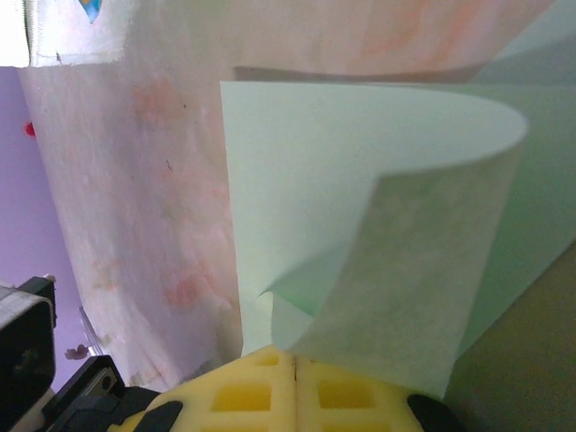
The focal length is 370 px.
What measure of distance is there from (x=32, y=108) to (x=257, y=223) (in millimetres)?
495

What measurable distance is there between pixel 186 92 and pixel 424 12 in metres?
0.08

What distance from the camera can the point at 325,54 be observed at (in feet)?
0.22

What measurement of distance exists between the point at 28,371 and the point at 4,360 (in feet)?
0.05

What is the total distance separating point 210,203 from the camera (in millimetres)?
119

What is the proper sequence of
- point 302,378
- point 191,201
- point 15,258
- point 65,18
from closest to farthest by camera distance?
point 302,378
point 191,201
point 65,18
point 15,258

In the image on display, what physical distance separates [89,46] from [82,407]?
17.2 cm

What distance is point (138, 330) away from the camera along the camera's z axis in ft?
0.88

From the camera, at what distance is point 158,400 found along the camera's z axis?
0.07 metres

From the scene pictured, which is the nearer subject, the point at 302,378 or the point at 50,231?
the point at 302,378

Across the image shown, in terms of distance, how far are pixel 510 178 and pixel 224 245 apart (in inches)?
3.49

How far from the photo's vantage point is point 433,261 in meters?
0.06

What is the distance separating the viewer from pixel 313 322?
0.09 m

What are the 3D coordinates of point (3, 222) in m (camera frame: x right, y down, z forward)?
(-0.441, 0.009, 0.557)

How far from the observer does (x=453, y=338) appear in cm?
6.0

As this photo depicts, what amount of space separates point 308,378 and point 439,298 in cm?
3.0

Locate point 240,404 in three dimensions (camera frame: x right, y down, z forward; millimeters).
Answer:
(-9, 38, 72)

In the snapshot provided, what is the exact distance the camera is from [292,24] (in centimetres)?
7.1

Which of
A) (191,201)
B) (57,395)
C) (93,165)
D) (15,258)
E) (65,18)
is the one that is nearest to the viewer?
(191,201)

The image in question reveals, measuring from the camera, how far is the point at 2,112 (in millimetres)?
529

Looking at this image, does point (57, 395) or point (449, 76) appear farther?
point (57, 395)

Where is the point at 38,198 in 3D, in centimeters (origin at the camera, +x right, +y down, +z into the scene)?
(-40.0, -2.8, 57.8)
